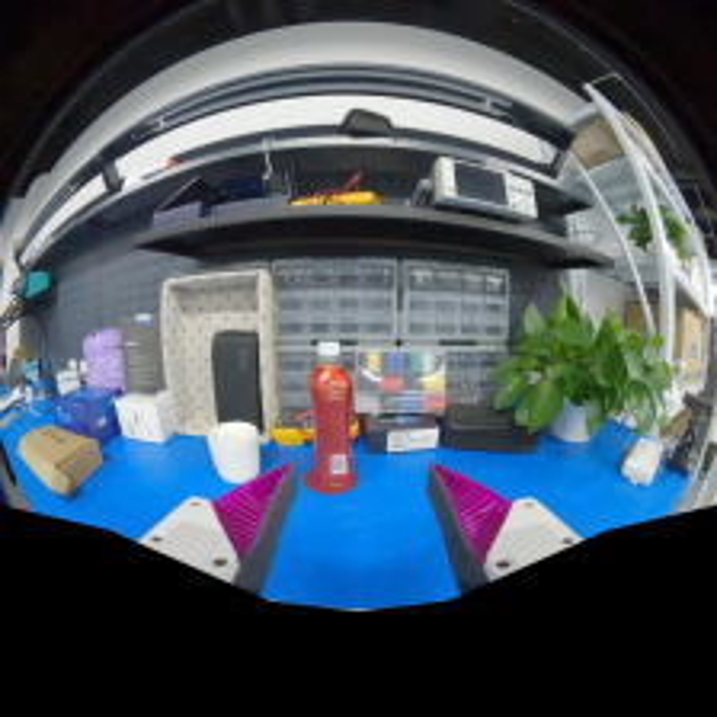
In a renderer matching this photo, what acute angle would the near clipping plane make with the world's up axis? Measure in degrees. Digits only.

9

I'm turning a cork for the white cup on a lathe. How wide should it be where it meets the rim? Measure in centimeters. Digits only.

8.1

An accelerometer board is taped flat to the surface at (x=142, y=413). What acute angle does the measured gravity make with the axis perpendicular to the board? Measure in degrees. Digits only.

90

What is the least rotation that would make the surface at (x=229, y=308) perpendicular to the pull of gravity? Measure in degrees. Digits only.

88

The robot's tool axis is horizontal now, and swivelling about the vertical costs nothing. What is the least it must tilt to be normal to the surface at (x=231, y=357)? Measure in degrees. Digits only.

0

